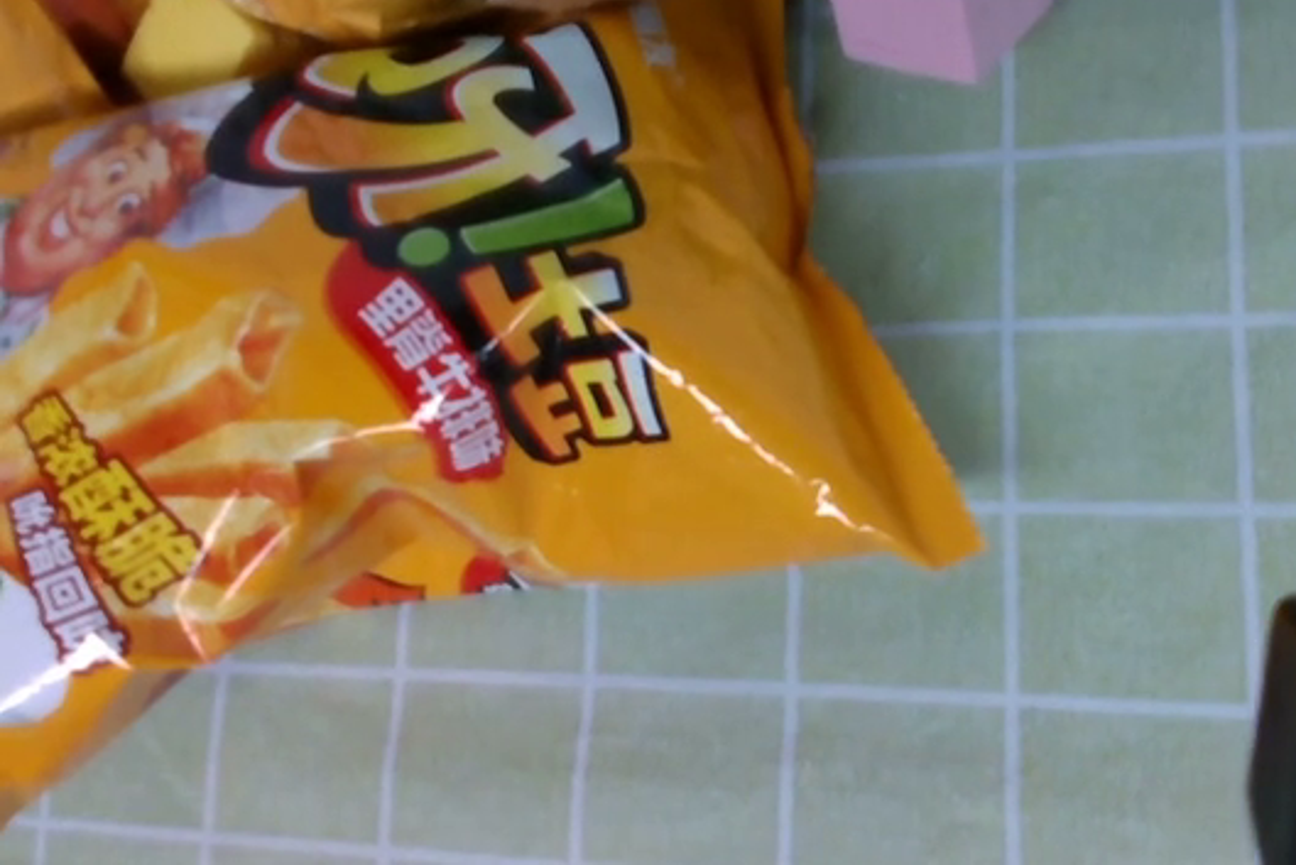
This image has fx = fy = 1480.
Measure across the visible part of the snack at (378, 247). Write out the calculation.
Physical span: about 12.1 cm
Edge pixels: (329, 57), (468, 591)
Span in pixels = sqrt((468 - 329)^2 + (591 - 57)^2) = 552 px
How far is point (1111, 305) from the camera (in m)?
0.33
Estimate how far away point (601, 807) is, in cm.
33.1
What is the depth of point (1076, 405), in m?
0.32
